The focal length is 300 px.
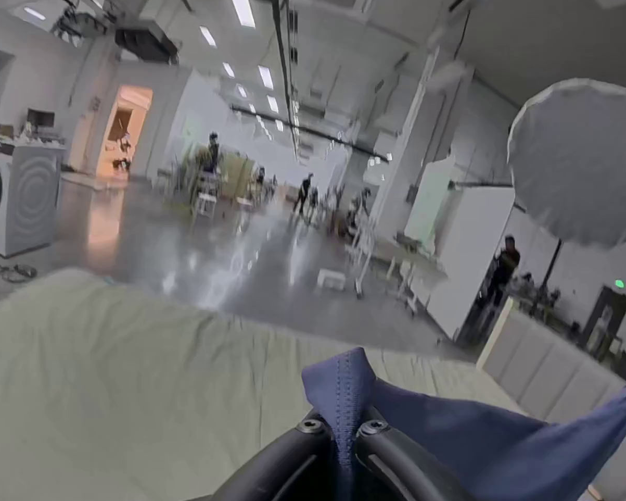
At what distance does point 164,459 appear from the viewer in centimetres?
43.0

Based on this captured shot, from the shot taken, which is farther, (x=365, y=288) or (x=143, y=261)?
(x=365, y=288)

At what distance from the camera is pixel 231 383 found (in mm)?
730

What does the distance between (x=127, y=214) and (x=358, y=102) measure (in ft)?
21.764

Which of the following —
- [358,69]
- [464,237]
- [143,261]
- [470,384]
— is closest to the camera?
[470,384]

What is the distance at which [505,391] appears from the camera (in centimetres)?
103.6

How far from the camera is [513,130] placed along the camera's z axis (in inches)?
42.26

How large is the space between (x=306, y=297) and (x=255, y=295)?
0.582 meters

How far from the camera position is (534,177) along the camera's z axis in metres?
1.116

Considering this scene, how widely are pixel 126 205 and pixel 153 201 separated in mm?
898

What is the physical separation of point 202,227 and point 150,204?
1392mm

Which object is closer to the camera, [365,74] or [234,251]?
[234,251]

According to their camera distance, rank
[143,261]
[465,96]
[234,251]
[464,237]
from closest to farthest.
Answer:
[143,261] → [464,237] → [234,251] → [465,96]

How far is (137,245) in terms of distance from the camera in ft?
9.583

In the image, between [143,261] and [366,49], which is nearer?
[143,261]

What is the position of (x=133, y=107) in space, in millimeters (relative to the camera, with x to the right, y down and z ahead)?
(-4417, -3544, 5935)

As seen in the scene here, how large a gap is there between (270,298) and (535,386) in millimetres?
2261

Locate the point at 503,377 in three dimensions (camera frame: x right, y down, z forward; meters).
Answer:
(0.863, 0.570, 1.071)

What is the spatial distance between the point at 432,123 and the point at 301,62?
418.6 cm

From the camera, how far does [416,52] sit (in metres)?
5.617

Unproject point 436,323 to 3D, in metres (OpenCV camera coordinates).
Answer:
(1.542, 0.903, 3.401)

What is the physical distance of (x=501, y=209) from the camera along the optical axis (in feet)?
8.741

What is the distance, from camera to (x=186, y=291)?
7.550 feet
